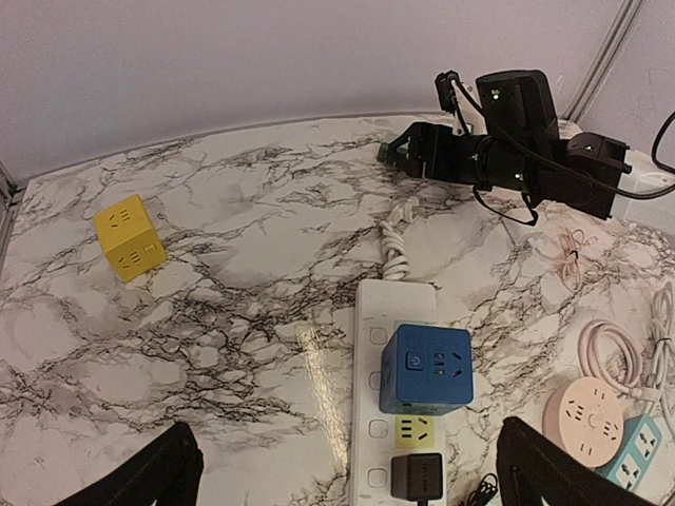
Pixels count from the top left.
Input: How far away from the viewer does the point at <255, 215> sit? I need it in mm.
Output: roughly 414 mm
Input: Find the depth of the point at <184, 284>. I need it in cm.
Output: roughly 35.4 cm
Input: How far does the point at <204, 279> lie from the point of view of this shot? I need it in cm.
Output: roughly 36.0 cm
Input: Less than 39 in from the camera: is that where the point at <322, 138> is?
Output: yes
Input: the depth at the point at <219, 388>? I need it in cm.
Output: roughly 30.0 cm
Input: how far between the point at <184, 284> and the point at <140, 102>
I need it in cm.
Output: roughly 29.8 cm
